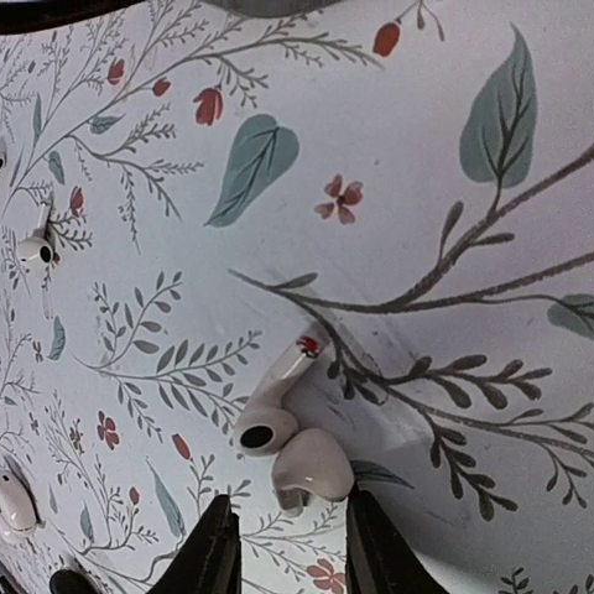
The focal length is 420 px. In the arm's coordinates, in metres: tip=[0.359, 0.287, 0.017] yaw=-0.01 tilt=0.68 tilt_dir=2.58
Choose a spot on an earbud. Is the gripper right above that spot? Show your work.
Earbud: at (266, 426)
Going straight down, the gripper lands at: (310, 495)
Gap right in the image ≈ -0.008 m
Gap up in the image ≈ 0.021 m
Image right, in the arm's axes = (cos(yaw), sin(yaw)) = (cos(-0.01), sin(-0.01)) = (1.000, -0.010)
Image up, in the arm's axes = (-sin(yaw), cos(yaw)) = (0.010, 1.000)
Move = gap right × image right + gap up × image up = -0.008 × (1.000, -0.010) + 0.021 × (0.010, 1.000) = (-0.008, 0.021) m
Target = tip + move = (0.359, 0.287) + (-0.008, 0.021) = (0.351, 0.308) m
Distance to move = √((-0.008)² + 0.021²) = 0.022 m
Lined up (within 0.02 m)? 0.022 ≥ 0.02, so no
